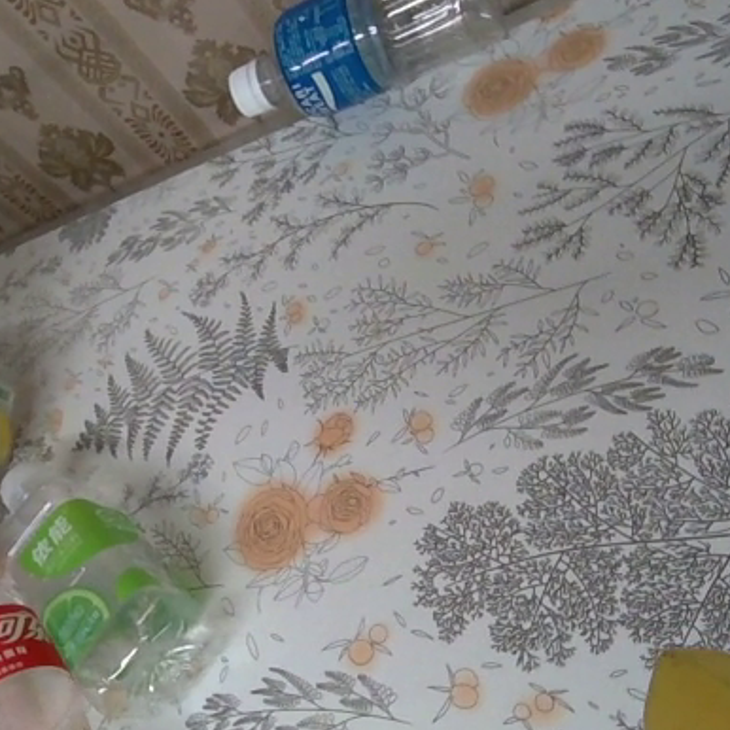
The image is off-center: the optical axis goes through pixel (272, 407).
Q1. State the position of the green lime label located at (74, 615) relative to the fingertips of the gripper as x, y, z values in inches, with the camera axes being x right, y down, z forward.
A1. -3.6, 2.3, 9.5

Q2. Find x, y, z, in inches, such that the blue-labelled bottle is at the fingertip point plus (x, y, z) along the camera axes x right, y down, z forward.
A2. 1.8, -9.3, 12.1

